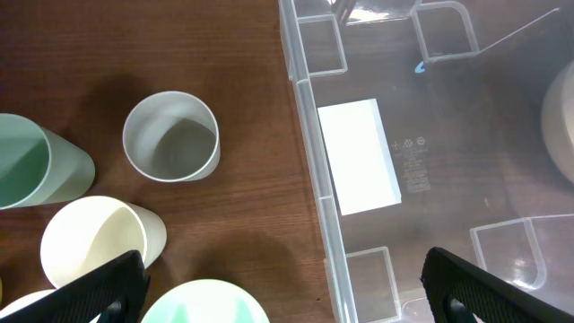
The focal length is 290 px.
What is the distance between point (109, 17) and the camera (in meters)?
0.343

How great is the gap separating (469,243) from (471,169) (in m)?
0.086

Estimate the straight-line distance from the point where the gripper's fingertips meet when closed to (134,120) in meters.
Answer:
0.210

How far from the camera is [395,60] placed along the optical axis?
35.8 centimetres

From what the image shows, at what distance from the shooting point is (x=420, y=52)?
36.3 centimetres

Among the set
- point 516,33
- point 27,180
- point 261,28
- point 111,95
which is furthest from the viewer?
point 516,33

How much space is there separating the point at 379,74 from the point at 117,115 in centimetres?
30.9

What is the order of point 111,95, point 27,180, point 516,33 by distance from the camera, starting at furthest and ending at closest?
point 516,33
point 111,95
point 27,180

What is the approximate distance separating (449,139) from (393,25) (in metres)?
0.159

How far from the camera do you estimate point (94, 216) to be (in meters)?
0.260

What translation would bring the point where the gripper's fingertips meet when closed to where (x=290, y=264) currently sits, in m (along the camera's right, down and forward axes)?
(0.004, 0.075, 0.215)

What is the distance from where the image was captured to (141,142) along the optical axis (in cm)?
26.2

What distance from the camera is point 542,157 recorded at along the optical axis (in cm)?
35.4

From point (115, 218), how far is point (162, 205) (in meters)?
0.045

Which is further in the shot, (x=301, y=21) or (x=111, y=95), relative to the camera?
(x=301, y=21)

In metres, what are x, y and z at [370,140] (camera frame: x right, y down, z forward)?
(0.096, -0.025, 0.336)

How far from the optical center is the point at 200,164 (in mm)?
319

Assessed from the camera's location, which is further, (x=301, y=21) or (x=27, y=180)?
(x=301, y=21)

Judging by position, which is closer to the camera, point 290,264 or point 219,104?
point 290,264

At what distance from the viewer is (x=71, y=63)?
33.0 centimetres

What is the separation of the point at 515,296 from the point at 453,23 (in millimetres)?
411

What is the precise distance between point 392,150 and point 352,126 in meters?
0.054

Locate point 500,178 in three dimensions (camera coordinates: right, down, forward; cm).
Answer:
(25.5, 2.0, 34.5)

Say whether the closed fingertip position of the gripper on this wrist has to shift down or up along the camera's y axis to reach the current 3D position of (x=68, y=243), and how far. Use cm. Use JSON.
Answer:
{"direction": "down", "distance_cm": 3.4}

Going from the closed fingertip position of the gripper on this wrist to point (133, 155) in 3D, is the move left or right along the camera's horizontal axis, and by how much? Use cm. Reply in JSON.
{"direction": "left", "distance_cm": 12.8}

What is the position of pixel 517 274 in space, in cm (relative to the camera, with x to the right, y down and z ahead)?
(26.1, 12.8, 32.7)

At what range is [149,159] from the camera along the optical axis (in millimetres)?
272
